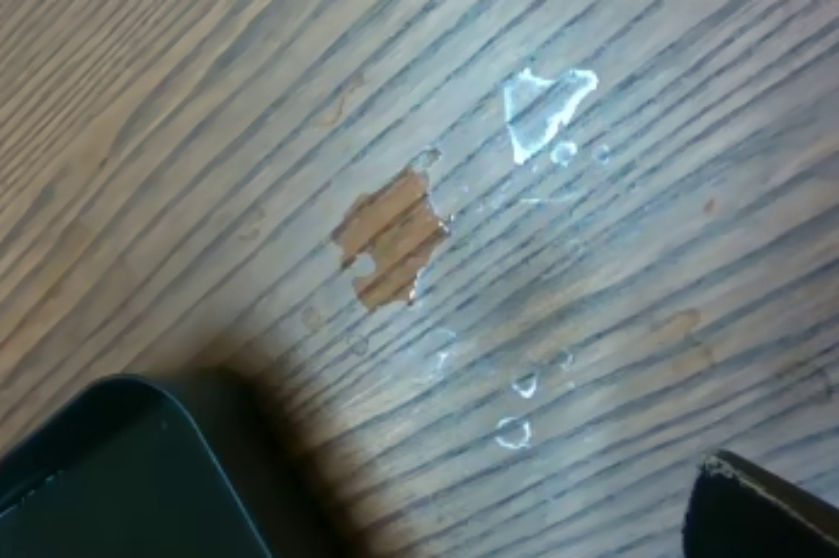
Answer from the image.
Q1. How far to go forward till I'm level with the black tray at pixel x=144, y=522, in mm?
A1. 117mm

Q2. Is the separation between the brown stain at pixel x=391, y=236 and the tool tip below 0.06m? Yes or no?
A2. No

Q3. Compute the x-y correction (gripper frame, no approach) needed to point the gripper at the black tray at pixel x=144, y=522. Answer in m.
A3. Left: 0.053m / down: 0.130m

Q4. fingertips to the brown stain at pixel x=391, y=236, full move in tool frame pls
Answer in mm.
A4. Right: 23mm / down: 30mm / forward: 126mm

